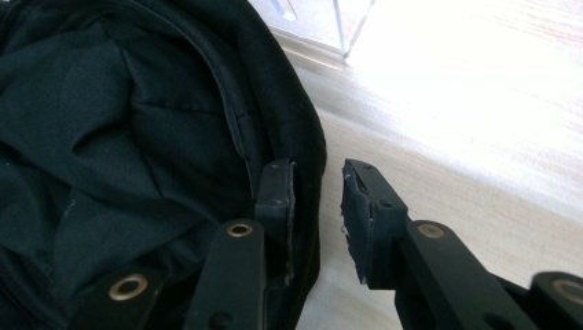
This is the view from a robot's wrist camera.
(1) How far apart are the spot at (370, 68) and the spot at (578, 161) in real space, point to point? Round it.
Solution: 4 in
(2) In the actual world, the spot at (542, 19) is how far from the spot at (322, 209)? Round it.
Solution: 6 in
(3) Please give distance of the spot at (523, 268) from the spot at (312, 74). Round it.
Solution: 6 in
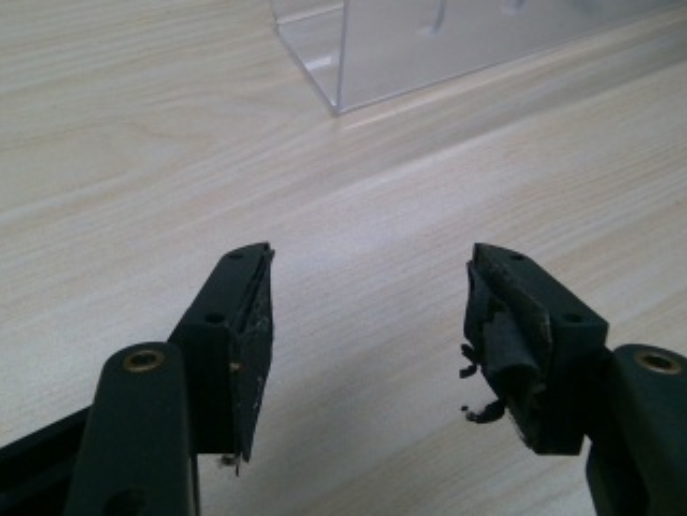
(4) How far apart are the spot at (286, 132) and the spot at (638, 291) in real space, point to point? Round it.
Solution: 6 in
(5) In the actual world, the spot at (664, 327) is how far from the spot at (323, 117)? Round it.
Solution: 6 in
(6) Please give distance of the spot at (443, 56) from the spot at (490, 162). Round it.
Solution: 2 in
